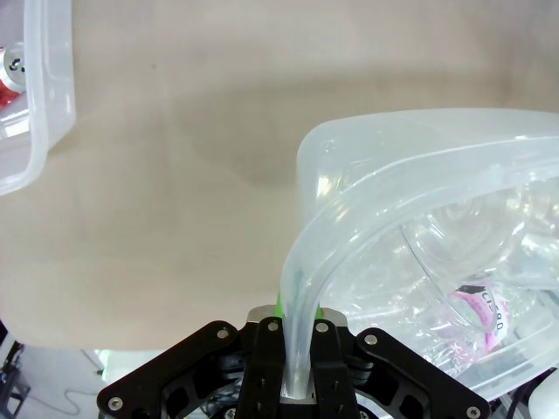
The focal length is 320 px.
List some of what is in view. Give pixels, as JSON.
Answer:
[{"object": "pink-and-white label", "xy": [476, 315]}]

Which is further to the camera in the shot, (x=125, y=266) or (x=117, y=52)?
(x=125, y=266)

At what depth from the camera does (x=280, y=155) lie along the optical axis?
0.954ft

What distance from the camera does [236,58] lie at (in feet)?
0.807

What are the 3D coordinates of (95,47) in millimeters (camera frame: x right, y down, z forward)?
(-162, -147, 218)

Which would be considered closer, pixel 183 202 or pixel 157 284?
pixel 183 202

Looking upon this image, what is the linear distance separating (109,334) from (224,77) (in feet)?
1.138

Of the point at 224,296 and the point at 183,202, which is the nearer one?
the point at 183,202

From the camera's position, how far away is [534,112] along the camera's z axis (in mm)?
305

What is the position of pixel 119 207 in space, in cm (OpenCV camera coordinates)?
(-15.9, -0.7, 28.7)

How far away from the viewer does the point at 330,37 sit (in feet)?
0.813

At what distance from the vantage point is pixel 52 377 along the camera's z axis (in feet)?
5.361

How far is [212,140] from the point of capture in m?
0.275

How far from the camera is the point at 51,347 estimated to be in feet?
1.175

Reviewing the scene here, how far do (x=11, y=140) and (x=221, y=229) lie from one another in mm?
247

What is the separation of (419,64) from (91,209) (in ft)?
1.181

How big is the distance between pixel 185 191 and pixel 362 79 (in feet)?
0.644

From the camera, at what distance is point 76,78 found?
0.745 feet
